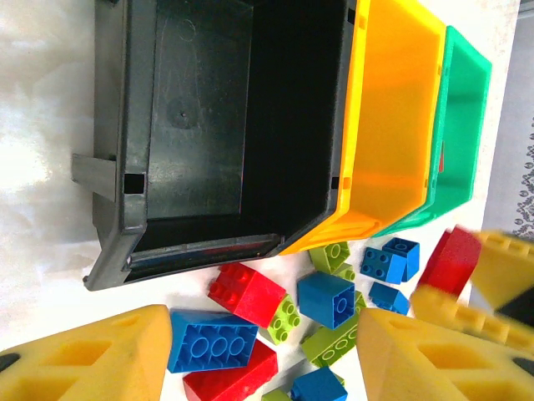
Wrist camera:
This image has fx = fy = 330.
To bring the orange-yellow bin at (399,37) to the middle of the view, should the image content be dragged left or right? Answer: left
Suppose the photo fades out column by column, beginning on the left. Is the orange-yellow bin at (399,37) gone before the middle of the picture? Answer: no
